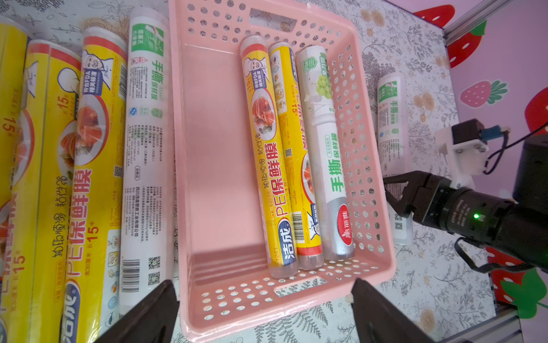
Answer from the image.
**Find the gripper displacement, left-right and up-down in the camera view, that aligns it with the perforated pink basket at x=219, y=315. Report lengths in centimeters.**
left by 4.5 cm, then down by 9.9 cm

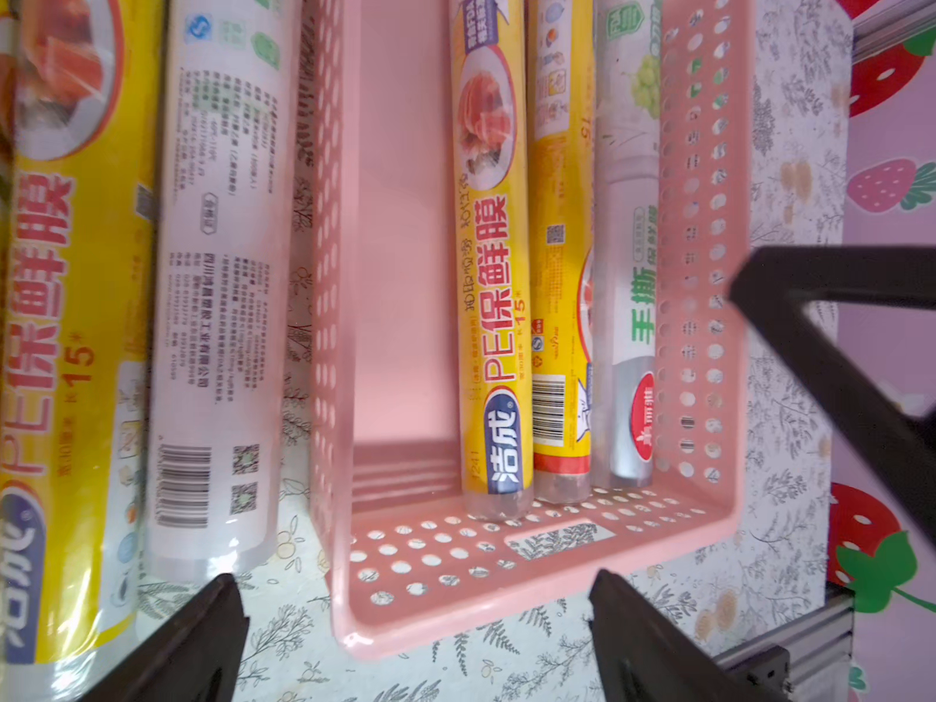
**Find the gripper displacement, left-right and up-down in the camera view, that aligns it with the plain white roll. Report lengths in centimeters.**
left by 7.4 cm, then up by 4.0 cm

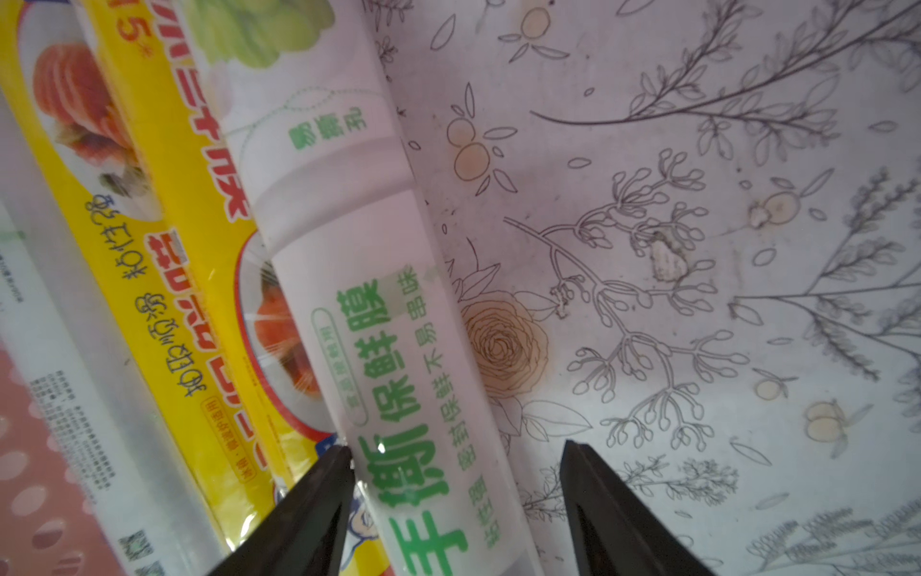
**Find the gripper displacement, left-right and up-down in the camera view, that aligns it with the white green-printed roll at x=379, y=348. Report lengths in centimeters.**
left by 1.9 cm, then up by 3.9 cm

